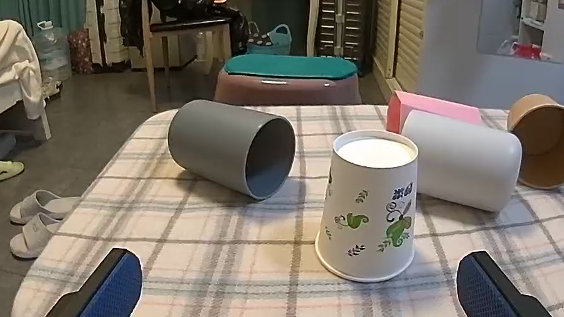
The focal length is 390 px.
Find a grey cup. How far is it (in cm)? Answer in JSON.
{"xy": [234, 147], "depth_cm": 30.0}
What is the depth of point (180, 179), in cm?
35.4
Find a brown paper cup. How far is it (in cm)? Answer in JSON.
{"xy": [547, 149], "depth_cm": 38.2}
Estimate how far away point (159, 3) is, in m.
1.715
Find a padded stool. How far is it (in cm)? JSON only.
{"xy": [288, 81], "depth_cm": 81.6}
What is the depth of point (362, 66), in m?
2.469
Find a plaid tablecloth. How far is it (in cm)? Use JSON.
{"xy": [250, 316], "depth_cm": 21.4}
